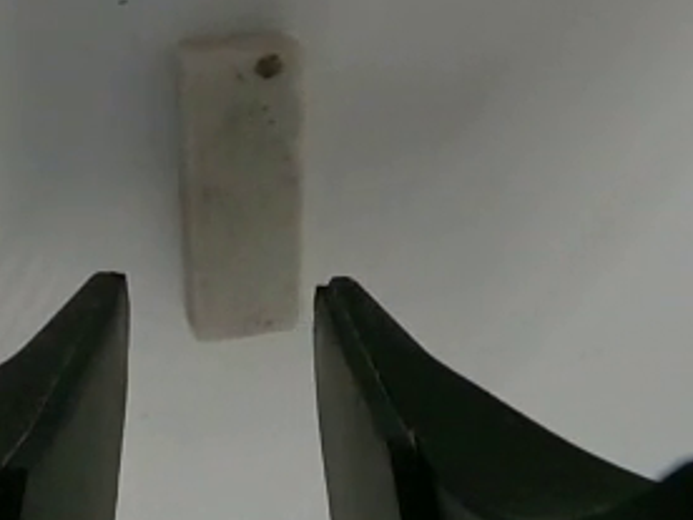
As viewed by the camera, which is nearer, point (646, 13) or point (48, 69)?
point (48, 69)

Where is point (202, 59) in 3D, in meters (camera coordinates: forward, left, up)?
(0.159, 0.024, 0.033)

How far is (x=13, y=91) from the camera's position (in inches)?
6.15

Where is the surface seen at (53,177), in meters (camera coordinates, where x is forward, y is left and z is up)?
(0.165, 0.050, 0.014)

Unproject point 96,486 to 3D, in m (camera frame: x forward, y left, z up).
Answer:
(0.119, 0.030, -0.027)

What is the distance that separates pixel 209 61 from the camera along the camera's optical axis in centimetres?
16.0

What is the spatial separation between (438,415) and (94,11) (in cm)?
9.4

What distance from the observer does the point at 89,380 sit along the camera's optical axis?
11.1cm

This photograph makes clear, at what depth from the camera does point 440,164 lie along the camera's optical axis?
18.9 centimetres

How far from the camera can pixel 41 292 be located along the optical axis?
0.175m

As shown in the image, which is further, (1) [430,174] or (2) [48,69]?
(1) [430,174]

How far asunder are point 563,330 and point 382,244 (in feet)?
0.161

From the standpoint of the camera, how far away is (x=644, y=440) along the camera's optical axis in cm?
24.1

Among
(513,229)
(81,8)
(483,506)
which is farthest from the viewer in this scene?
(513,229)

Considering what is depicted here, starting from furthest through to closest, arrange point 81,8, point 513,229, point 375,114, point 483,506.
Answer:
point 513,229
point 375,114
point 81,8
point 483,506

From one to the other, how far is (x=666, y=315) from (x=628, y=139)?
0.149 ft

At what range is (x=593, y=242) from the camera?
0.209m

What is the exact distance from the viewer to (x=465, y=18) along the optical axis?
0.177 metres

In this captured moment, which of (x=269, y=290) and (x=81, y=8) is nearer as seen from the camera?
(x=81, y=8)

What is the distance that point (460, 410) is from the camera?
9.8cm

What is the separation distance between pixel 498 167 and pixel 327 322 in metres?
0.067

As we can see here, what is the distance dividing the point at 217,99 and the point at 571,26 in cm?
6.8
